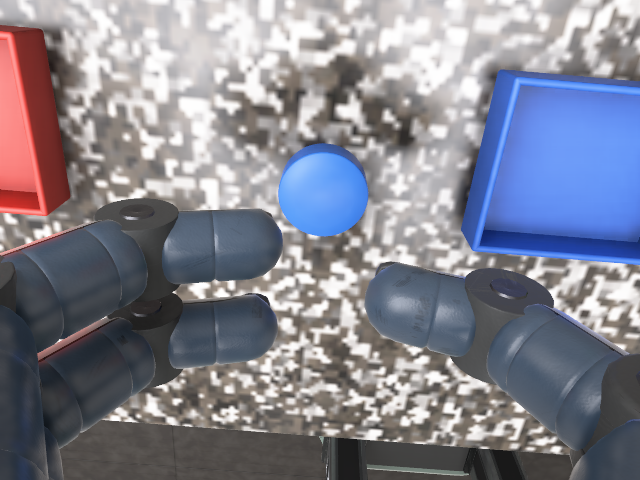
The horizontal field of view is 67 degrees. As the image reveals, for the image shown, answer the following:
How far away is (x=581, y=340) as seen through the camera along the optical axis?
0.087 m

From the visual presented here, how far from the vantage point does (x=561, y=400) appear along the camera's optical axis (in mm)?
84

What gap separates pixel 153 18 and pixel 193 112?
3.1cm

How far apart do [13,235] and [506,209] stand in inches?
7.60

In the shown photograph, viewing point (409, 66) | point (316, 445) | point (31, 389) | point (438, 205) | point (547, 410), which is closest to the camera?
point (31, 389)

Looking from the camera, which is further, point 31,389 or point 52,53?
point 52,53

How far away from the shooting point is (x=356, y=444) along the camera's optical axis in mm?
1076

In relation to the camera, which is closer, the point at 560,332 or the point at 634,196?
the point at 560,332

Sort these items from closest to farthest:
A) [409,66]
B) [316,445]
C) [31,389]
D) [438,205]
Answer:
[31,389] < [409,66] < [438,205] < [316,445]

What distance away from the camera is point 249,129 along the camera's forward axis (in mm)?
172

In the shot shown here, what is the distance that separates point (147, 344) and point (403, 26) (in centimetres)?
12.3

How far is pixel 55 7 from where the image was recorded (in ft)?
0.510

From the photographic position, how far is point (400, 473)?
158.6cm

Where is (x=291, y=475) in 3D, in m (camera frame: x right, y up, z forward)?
(-0.095, -0.782, 1.602)

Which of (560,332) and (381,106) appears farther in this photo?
(381,106)

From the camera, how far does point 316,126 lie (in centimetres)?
17.1

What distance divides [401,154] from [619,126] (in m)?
0.074

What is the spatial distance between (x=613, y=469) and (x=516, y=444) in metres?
0.199

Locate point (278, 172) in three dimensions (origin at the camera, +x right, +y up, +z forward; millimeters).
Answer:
(-15, 25, 179)

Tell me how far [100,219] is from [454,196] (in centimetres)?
12.9

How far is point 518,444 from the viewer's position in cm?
24.0

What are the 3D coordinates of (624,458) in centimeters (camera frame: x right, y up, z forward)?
(4.1, -2.9, 6.5)

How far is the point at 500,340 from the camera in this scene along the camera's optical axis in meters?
0.094
